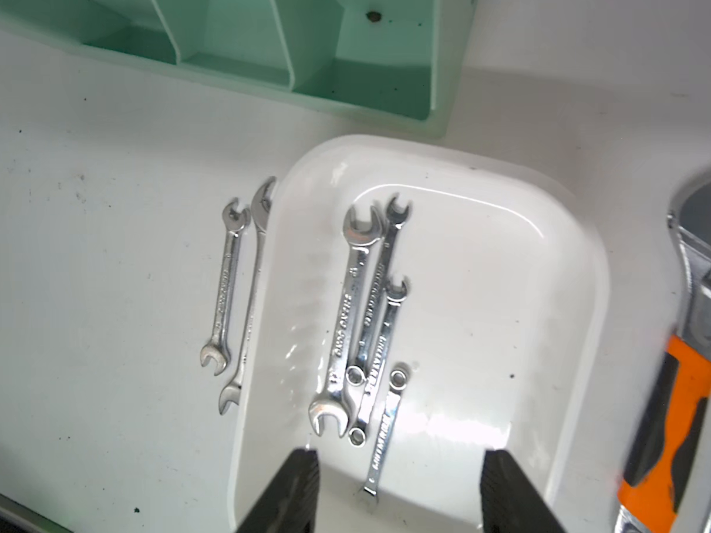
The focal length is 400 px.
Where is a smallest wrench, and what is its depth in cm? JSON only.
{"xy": [397, 378], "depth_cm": 25.9}
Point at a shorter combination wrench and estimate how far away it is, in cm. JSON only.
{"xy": [237, 220], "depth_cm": 28.4}
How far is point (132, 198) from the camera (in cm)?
30.7
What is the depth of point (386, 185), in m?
0.250
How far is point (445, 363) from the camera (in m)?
0.249
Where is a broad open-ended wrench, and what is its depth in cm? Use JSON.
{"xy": [327, 405], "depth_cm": 27.3}
